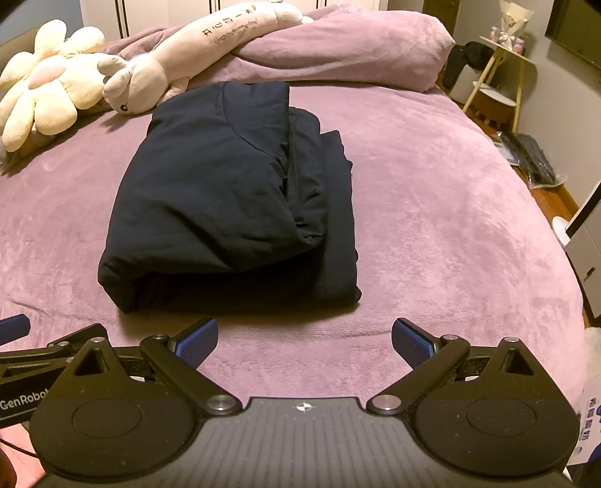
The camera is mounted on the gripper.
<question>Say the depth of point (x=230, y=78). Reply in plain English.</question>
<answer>Depth: 0.634 m.</answer>
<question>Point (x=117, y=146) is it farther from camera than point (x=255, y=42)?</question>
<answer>nope</answer>
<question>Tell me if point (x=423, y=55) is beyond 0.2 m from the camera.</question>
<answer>yep</answer>
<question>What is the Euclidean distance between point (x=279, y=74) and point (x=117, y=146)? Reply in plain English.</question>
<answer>Straight line: 0.445 m.</answer>
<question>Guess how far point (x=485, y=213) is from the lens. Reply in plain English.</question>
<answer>The depth is 0.355 m.</answer>
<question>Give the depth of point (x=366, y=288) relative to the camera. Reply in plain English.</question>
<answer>Somewhere near 0.298 m.</answer>
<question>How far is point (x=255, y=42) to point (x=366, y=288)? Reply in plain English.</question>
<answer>0.725 m or so.</answer>
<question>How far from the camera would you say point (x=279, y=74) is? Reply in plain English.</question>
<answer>Approximately 0.623 m.</answer>
